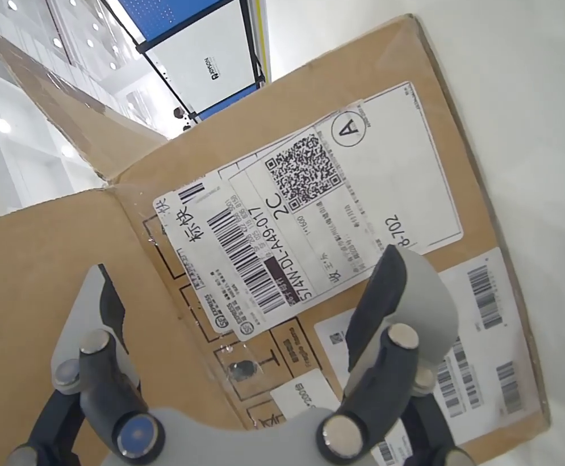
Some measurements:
The white shipping label at (329, 193) is how far from the camera in cm? Answer in JSON. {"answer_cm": 14}
How far does the spot at pixel (250, 167) lie from the point of view of this shot in cm? Answer in JSON. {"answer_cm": 13}
how far away is the spot at pixel (381, 160) from the white shipping label at (329, 193)
In cm, please. Answer in JSON. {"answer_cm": 3}
Give me the range from the camera to the spot at pixel (360, 236). In cm, please. Answer in JSON. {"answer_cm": 14}
What's the camera depth reading for the spot at pixel (364, 328) in cm? Answer in JSON. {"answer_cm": 10}
